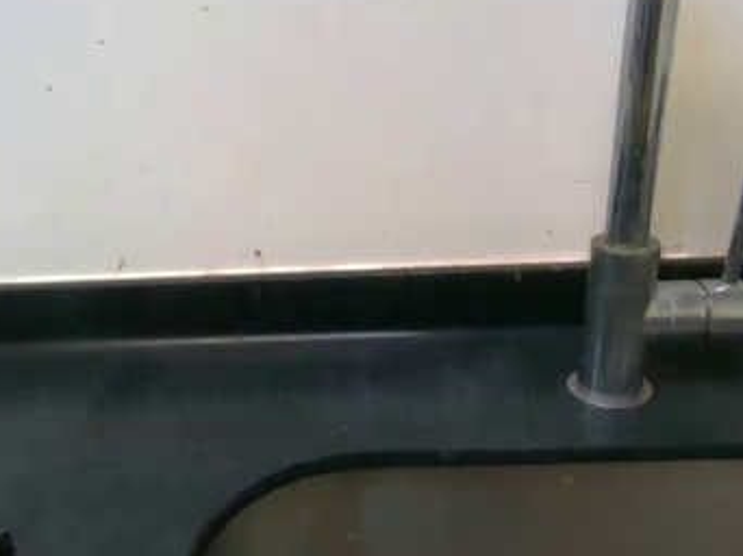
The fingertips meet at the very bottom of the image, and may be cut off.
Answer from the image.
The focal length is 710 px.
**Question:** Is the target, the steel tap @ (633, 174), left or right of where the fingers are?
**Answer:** Right

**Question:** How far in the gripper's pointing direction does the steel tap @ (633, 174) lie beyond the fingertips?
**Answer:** 300 mm

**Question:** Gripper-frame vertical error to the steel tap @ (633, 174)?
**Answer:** Down: 31 mm

